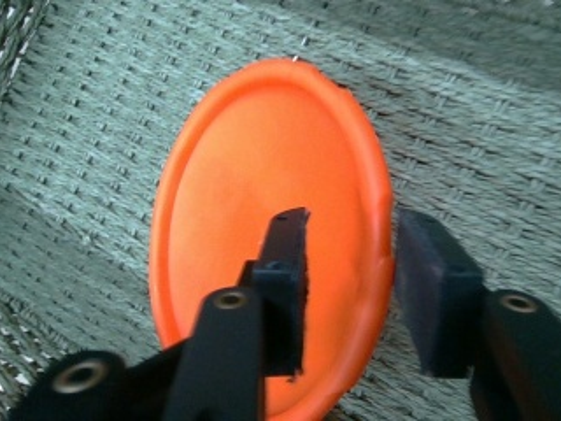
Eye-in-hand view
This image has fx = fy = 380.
[request] How far is the basket floor at pixel (511, 114) located from the plate at pixel (265, 176)? Use mm. Answer in JSON.
[reply] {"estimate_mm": 110}
[request] How far is the spot at (44, 202) located from the spot at (525, 116)? Use mm. Answer in JSON.
[reply] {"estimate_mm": 272}
[request] How far is the spot at (293, 179) located from the spot at (433, 281)? Use mm. Answer in JSON.
[reply] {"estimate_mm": 97}
[request] How far is the spot at (58, 342) located from the spot at (104, 306)? Use mm. Answer in JSON.
[reply] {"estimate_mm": 39}
